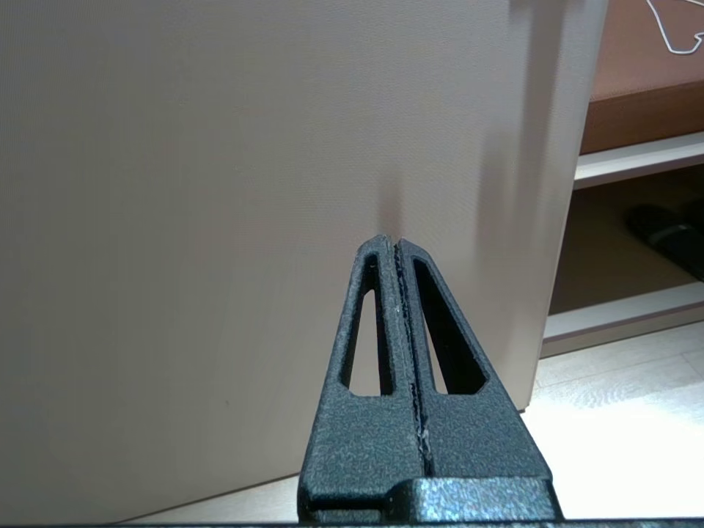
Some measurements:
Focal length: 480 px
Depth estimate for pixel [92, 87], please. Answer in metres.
0.390 m

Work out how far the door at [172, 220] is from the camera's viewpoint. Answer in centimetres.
48.0 cm

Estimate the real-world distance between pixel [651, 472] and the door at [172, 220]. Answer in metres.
0.828 m

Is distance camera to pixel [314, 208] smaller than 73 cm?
yes

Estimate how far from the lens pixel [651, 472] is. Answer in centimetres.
77.3 cm

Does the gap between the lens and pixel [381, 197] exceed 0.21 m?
yes

